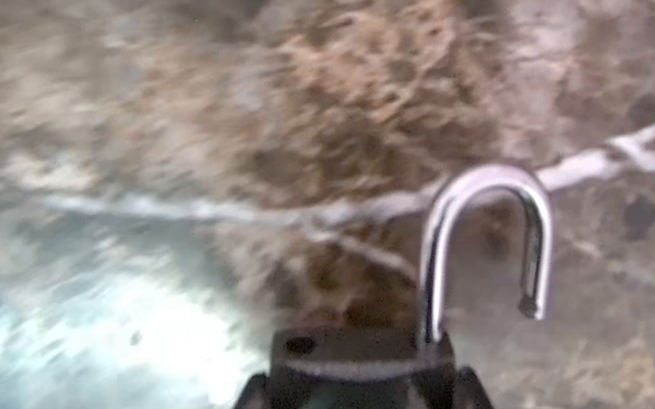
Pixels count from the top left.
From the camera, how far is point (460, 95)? Somewhere near 9.4 cm.
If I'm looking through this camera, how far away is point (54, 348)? 11.3 cm.
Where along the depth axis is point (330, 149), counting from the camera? That's 9.8 cm.
